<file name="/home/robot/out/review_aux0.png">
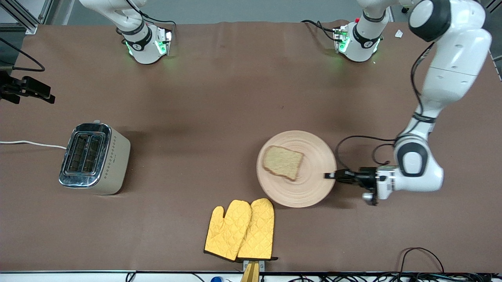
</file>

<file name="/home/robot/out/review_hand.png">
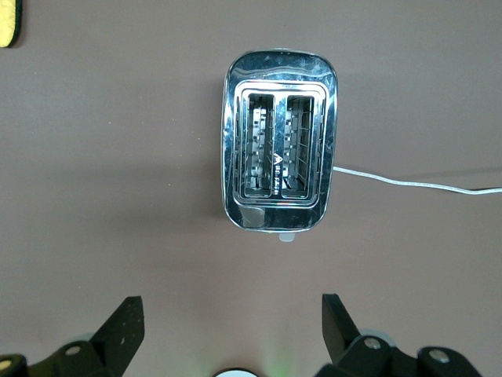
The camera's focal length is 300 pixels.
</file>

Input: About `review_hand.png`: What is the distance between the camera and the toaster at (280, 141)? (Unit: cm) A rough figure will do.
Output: about 41 cm
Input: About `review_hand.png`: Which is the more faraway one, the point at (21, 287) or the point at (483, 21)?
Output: the point at (21, 287)
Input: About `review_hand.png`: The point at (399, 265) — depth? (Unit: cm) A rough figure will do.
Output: about 64 cm
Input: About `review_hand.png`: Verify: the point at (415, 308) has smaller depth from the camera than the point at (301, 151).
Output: no
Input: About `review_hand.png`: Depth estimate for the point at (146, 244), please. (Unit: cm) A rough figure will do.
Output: about 63 cm
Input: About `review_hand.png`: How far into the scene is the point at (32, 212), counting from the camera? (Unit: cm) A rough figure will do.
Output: about 61 cm
